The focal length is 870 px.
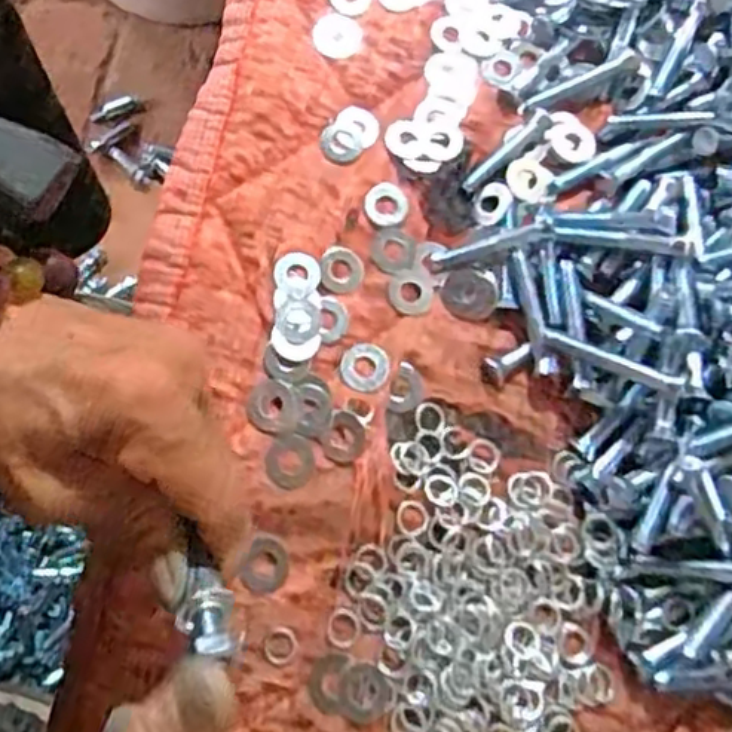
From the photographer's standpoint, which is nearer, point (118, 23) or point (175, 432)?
point (175, 432)

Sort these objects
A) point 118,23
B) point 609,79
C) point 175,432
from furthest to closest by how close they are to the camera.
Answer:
point 118,23, point 609,79, point 175,432

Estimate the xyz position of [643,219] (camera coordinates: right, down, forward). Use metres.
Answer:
(0.123, -0.069, 0.406)

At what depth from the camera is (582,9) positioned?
0.44 metres

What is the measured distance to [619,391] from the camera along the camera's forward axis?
409 mm

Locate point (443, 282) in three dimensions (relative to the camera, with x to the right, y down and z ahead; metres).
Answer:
(0.035, -0.042, 0.420)

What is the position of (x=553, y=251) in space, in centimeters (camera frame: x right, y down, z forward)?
(8.4, -5.5, 41.3)

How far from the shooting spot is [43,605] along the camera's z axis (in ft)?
2.50

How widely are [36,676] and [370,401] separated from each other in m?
0.50

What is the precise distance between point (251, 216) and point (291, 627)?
178 millimetres

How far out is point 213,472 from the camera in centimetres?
29.4

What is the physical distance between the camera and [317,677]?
0.39 meters

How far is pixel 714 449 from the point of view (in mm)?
379

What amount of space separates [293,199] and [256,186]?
0.064 feet

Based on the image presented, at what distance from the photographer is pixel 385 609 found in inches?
15.57

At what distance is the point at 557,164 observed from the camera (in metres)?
0.44

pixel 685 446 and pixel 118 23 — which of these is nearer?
pixel 685 446

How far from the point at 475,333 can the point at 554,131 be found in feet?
0.37

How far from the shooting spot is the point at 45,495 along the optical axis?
296 mm

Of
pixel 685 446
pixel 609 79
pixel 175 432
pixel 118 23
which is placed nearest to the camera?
pixel 175 432

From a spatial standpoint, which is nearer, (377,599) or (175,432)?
(175,432)

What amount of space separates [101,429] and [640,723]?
0.25 meters

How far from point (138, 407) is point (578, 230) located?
22.9cm
